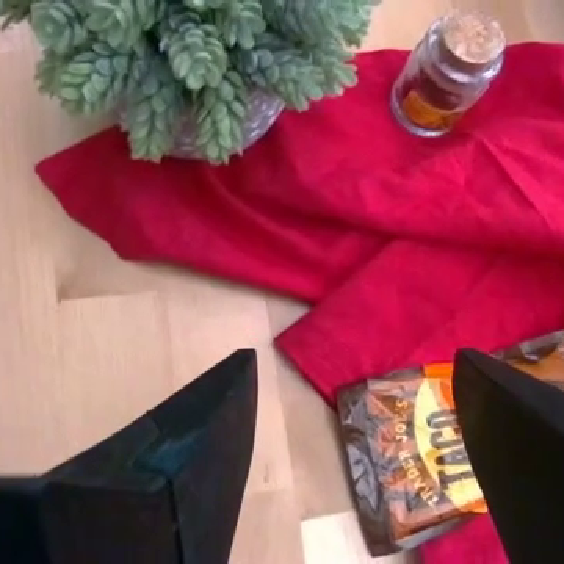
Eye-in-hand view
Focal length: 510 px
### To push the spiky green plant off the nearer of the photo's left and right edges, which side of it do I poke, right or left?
right

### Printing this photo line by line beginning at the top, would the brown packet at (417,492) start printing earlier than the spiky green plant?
no

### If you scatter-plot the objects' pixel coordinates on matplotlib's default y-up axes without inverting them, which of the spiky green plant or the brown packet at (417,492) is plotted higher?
the brown packet

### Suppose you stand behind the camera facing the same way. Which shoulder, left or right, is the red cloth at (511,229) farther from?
left

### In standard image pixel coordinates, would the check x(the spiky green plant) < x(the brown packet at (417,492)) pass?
yes

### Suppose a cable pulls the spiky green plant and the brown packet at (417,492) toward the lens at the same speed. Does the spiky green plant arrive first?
yes

